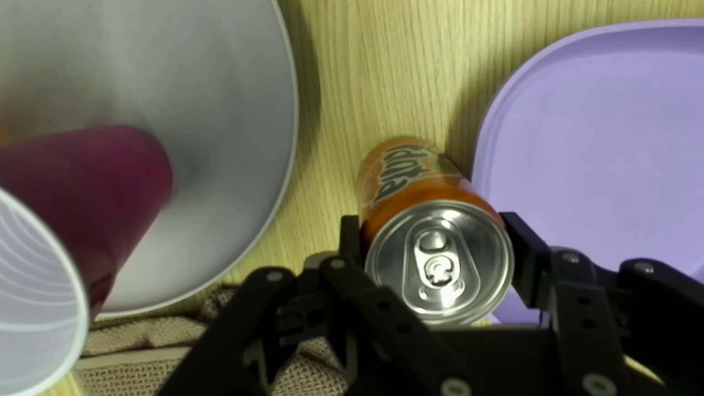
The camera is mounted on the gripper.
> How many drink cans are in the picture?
There is one drink can.
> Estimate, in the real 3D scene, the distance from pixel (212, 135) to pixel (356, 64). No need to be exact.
~9cm
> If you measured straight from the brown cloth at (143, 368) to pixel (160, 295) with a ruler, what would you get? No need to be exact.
Around 5cm.
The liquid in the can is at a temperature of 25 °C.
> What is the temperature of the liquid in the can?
The liquid in the can is at 25 °C.
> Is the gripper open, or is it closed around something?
The gripper is closed around an orange can.
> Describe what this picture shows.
A black gripper holds an orange drink can above a light wood-grain surface, with a grey round dish and a dark pink cup on the left, a purple plate on the right and a brown woven cloth at the bottom.
